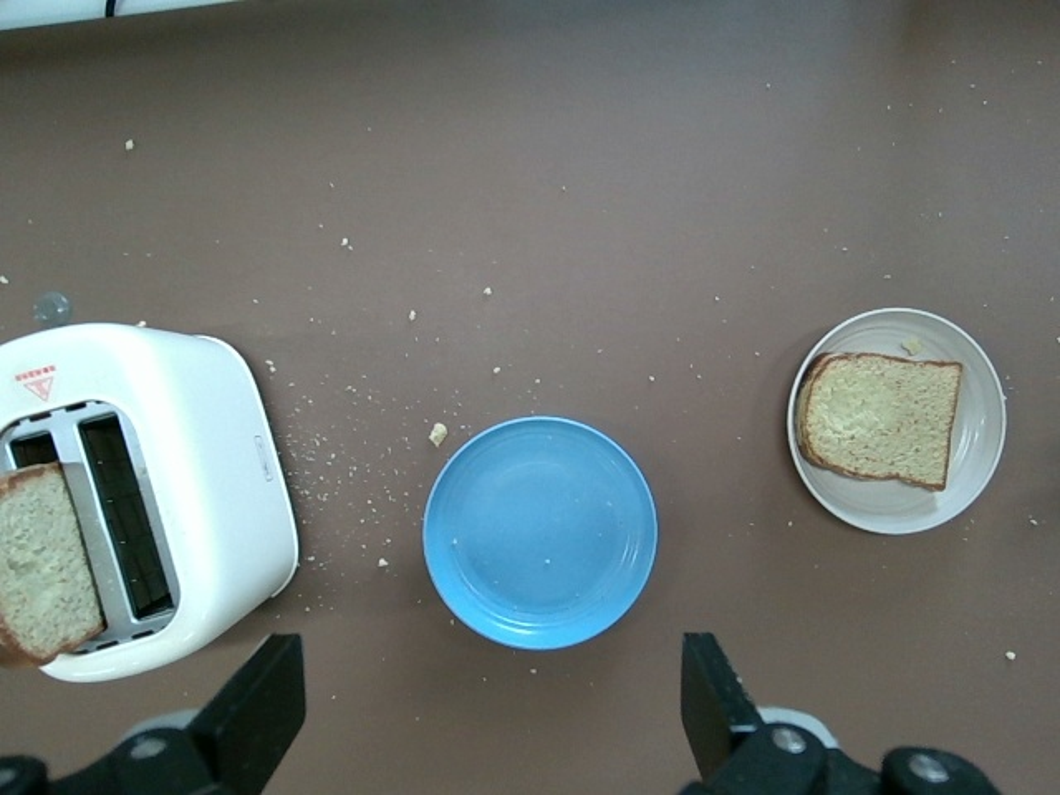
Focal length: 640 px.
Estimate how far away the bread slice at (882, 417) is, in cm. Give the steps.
True span ≈ 13.9 cm
Edge pixels: (798, 406), (952, 427)
Apparent span = √((952 - 798)² + (427 - 406)²) = 155 px
Depth = focal length · true span / apparent span = 640 · 13.9 / 155 = 57.4 cm
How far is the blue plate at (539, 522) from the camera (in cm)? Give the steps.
True span ≈ 19.7 cm
Edge pixels: (424, 533), (656, 533)
Apparent span = 656 - 424 = 232 px
Depth = focal length · true span / apparent span = 640 · 19.7 / 232 = 54.3 cm
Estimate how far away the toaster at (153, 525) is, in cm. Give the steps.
True span ≈ 21.0 cm
Edge pixels: (111, 325), (181, 655)
Apparent span = √((181 - 111)² + (655 - 325)²) = 337 px
Depth = focal length · true span / apparent span = 640 · 21.0 / 337 = 39.9 cm
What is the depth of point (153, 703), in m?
0.55
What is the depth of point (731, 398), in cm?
57.3
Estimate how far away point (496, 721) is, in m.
0.56
